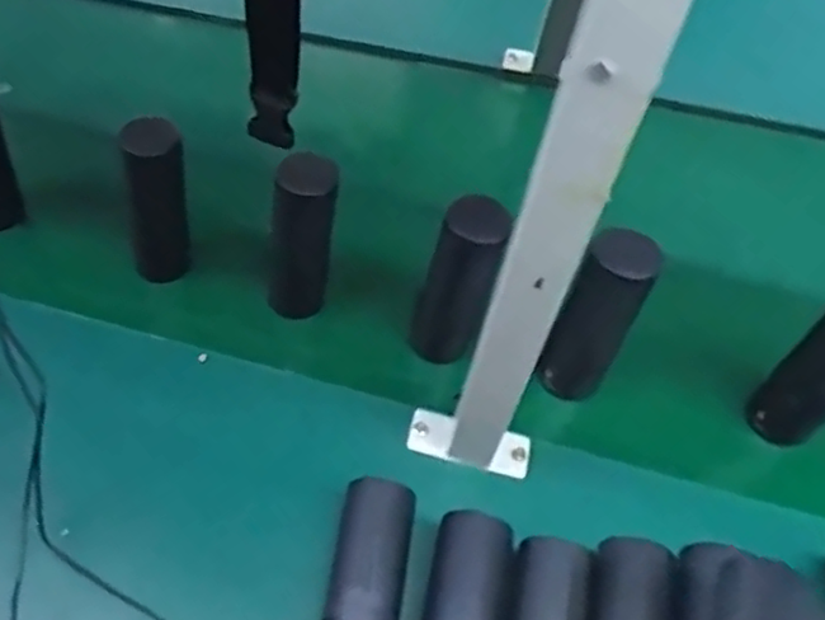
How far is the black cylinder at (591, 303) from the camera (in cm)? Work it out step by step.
Edge pixels: (635, 230), (560, 398)
True size ≈ 15.4 cm
Size in the image = √((635 - 560)² + (398 - 230)²) = 184 px
Focal length ≈ 790 px
Depth = focal length × true size / size in the image = 790 × 15.4 / 184 = 66.1 cm
